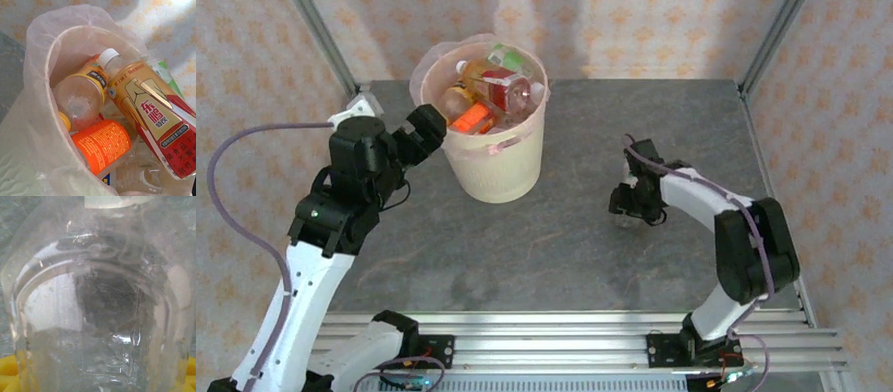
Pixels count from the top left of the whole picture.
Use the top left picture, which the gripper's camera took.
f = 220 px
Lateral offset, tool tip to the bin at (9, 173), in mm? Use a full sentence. The arm's lateral step to align the jaws with the bin at (9, 173) is 102 millimeters to the left.
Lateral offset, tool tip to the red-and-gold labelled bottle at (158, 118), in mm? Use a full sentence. The arm's lateral step to align the jaws with the red-and-gold labelled bottle at (158, 118) is 79 millimeters to the right.
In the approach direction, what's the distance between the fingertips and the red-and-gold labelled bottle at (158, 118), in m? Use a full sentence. Projected onto the approach axis, the distance from the fingertips to the red-and-gold labelled bottle at (158, 118) comes to 0.138 meters.
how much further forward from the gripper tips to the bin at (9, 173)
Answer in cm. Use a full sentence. The approach depth from the fingertips to the bin at (9, 173) is about 14.7 centimeters.
